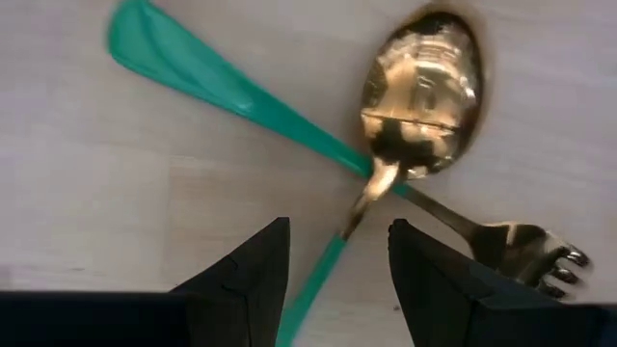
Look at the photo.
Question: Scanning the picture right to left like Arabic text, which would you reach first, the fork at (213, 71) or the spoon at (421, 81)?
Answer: the spoon

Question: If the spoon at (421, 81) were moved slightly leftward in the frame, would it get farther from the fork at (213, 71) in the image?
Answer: no

